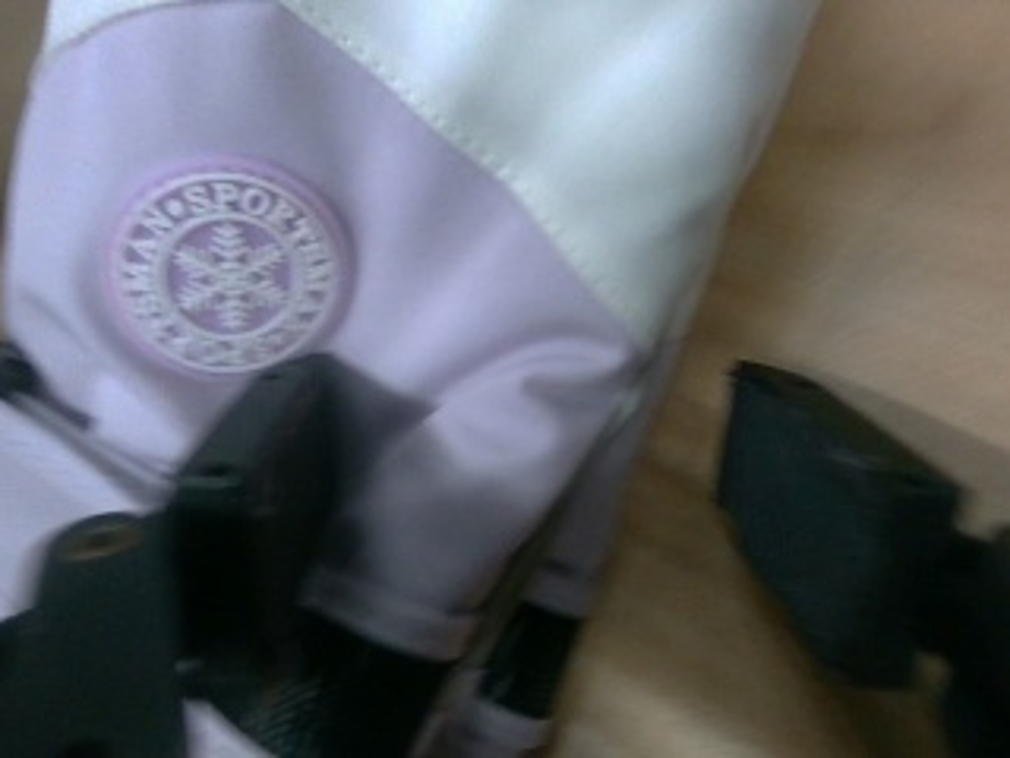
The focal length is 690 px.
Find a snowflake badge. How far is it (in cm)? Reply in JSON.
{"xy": [225, 251], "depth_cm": 9.9}
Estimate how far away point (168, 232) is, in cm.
9.8
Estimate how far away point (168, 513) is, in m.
0.067
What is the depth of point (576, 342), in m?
0.091
